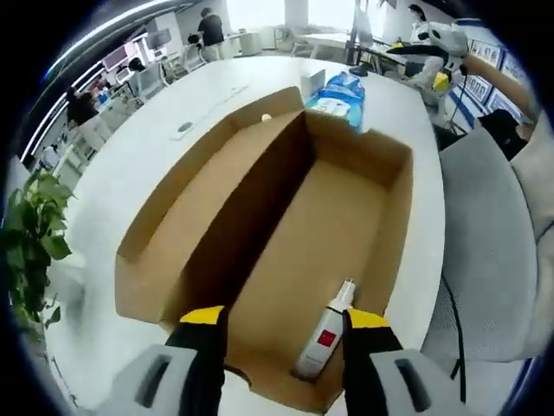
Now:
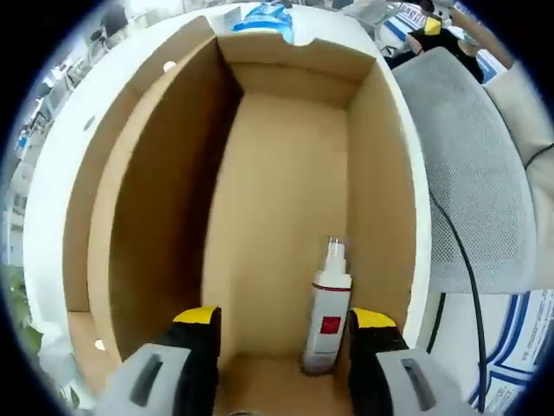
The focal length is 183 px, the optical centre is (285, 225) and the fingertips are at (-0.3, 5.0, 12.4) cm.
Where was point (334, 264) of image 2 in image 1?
[344, 296]
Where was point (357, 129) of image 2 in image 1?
[389, 205]
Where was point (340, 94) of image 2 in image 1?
[384, 175]
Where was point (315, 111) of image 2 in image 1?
[365, 184]
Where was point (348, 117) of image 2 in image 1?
[387, 194]
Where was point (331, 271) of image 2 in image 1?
[341, 300]
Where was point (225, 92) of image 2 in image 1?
[303, 155]
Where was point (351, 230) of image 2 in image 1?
[364, 277]
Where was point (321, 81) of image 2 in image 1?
[372, 162]
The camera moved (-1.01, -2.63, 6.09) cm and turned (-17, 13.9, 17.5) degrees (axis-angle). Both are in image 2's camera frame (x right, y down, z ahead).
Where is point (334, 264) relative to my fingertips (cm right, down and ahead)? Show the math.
Same point in image 1: (344, 296)
Lens distortion: too large to triangulate
Estimated depth: about 13.3 cm
Right of the camera: about 3.7 cm
Down from the camera: about 3.0 cm
From the fingertips = (right, down, depth) - fingertips = (3.7, 3.0, 13.3) - (-0.3, 5.0, 12.4) = (4.0, -2.0, 0.9) cm
Between the fingers? no
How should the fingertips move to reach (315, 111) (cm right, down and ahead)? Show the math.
Same point in image 1: (365, 184)
Lens distortion: too large to triangulate
Estimated depth: about 18.0 cm
Right of the camera: about 3.4 cm
Down from the camera: about -13.2 cm
From the fingertips = (right, down, depth) - fingertips = (3.4, -13.2, 18.0) - (-0.3, 5.0, 12.4) = (3.7, -18.2, 5.6) cm
Between the fingers? no
